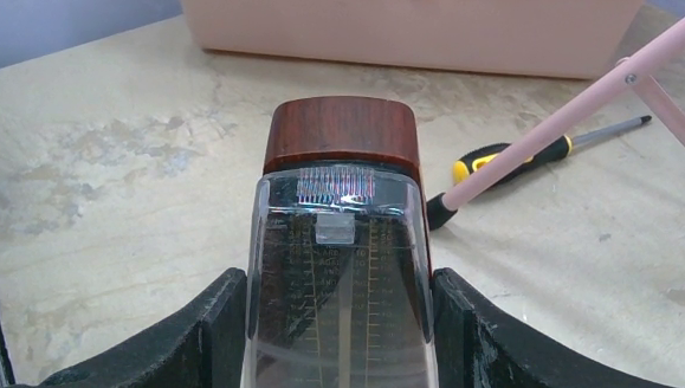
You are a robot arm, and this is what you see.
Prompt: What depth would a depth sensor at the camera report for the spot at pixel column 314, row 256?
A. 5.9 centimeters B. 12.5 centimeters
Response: B

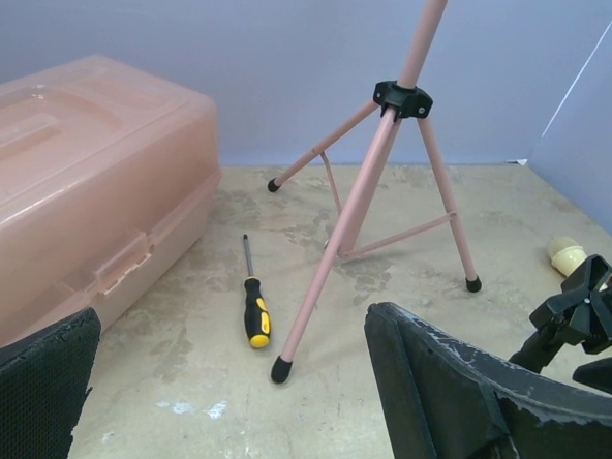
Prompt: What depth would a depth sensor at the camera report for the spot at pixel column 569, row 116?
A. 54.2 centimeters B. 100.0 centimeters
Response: B

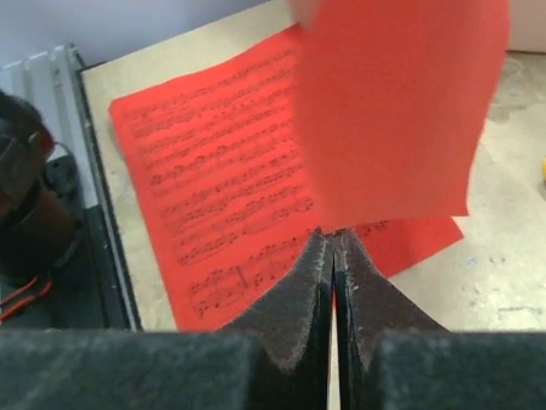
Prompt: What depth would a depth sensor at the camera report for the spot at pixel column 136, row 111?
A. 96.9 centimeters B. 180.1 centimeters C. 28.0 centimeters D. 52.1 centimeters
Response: D

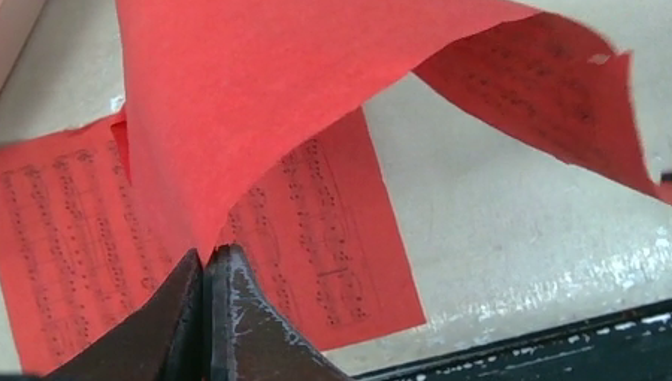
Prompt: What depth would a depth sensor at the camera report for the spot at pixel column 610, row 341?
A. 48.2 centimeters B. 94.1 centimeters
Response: A

